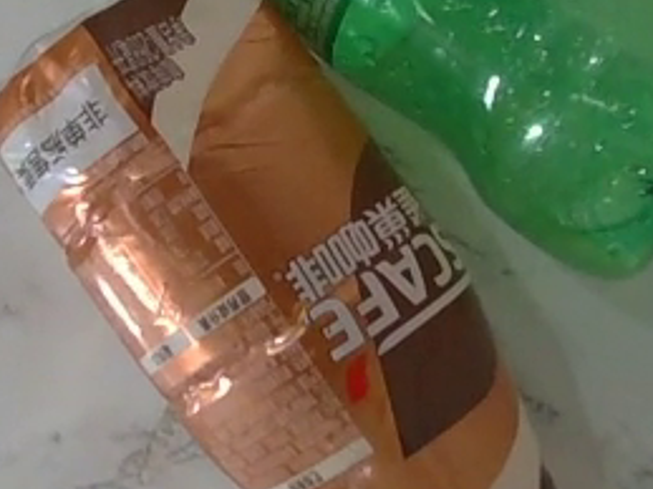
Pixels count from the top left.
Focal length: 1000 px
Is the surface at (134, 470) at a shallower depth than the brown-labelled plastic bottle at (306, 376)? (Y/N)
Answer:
N
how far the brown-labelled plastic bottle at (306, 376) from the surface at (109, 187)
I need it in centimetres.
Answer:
Around 4.4cm
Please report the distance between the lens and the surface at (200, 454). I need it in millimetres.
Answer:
Around 212mm
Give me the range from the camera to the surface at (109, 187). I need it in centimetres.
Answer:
Around 15.9cm
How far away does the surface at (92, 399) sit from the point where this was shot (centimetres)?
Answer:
Around 21.5cm
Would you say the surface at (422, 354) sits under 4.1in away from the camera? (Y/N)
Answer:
N
